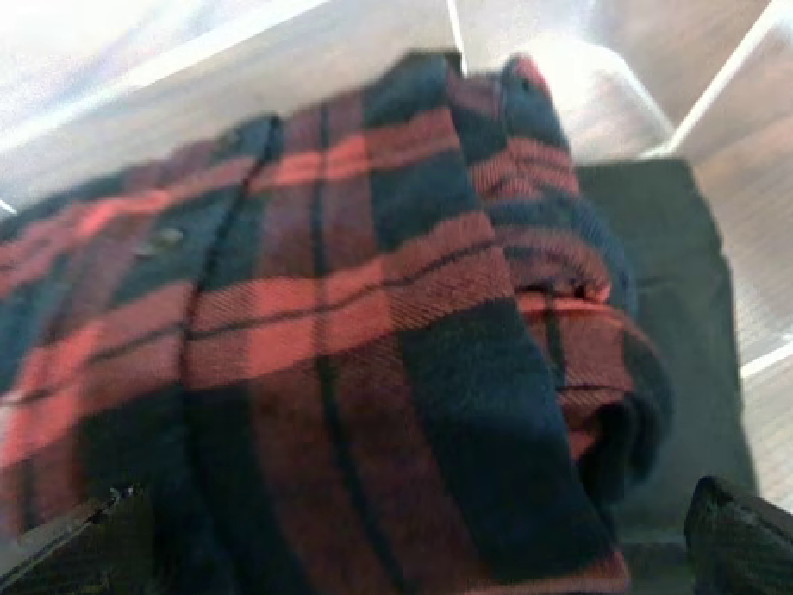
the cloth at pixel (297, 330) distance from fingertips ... 40 mm
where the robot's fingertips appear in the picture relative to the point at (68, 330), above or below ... below
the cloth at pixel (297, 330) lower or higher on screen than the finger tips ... higher
